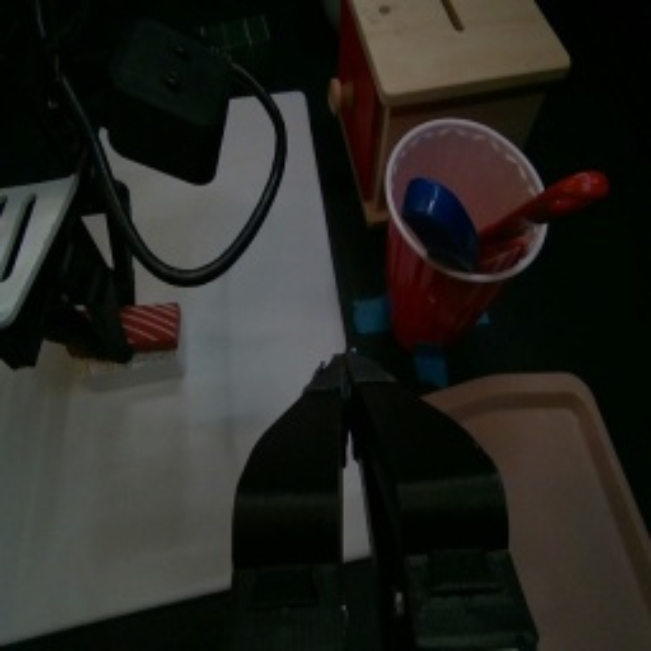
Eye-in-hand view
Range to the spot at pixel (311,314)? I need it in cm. 32.8 centimeters
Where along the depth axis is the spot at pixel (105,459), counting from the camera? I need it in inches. 10.7 inches
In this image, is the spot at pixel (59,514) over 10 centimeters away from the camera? yes
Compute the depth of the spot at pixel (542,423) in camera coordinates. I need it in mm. 304 millimeters
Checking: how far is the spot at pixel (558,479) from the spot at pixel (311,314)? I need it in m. 0.206 meters
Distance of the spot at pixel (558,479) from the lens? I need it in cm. 28.7 centimeters
